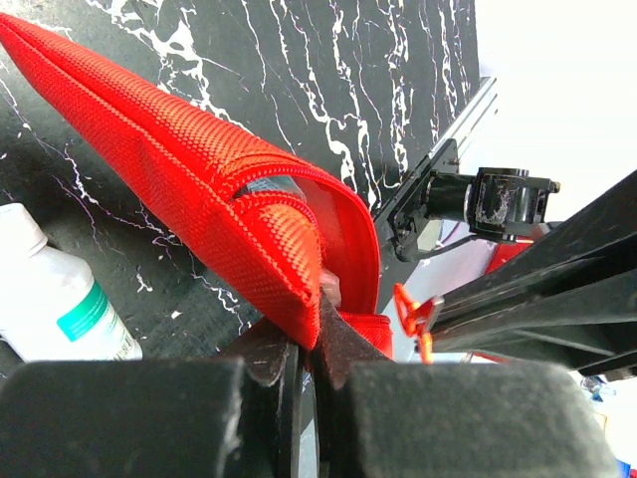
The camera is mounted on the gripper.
How much farther the spot at (428,273) is than the spot at (46,159) from the camera: 408 millimeters.
From where the picture was taken, the spot at (237,137) is about 112 millimeters away.
In this image, the depth of the spot at (61,62) is roughly 113 millimeters.
